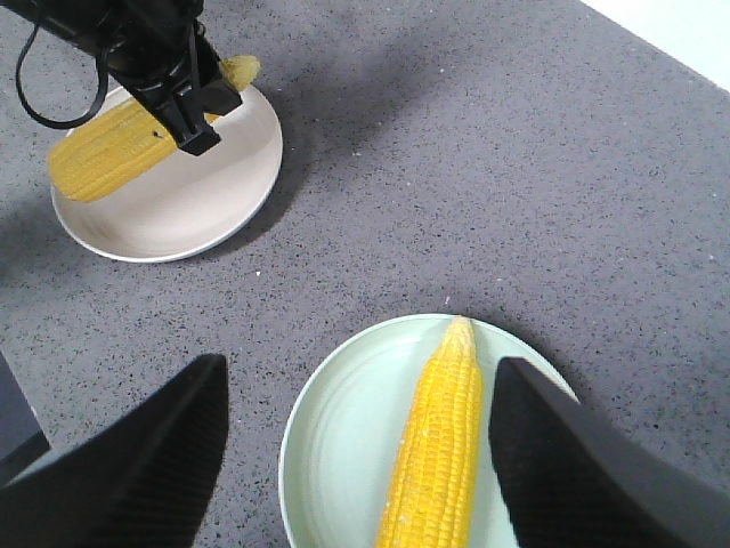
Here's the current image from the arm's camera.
Operator: How far away from the viewer does the green plate at (331, 445) sit? Roughly is fine.
Robot: 367 mm
Operator: Tell me if the point at (381, 102) is nearer to the camera than 300 mm. (yes/no)
Robot: no
Operator: Camera distance of the point at (335, 102)? Roughly is fine.
Robot: 517 mm
Operator: If you measured from the camera, how much farther would the point at (398, 145) be than the point at (550, 497)? Roughly is fine.
Robot: 396 mm
Operator: Please report the distance between the lens and the point at (398, 82). Roughly is fine.
Robot: 518 mm
